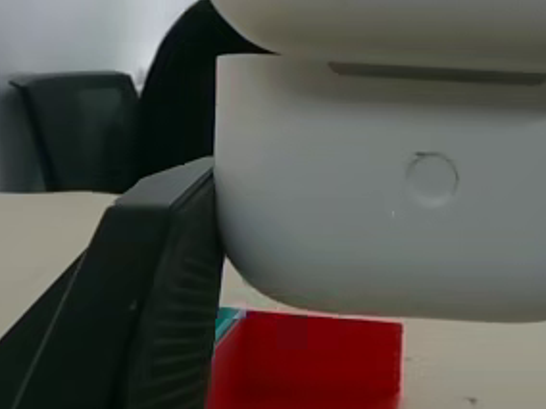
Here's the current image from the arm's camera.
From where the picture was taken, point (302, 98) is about 8.6 cm away.
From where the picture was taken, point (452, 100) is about 8.3 cm away.
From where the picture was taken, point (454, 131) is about 8.3 cm away.
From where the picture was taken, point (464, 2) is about 7.1 cm away.
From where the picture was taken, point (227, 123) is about 9.0 cm away.
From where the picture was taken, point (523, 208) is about 8.2 cm away.
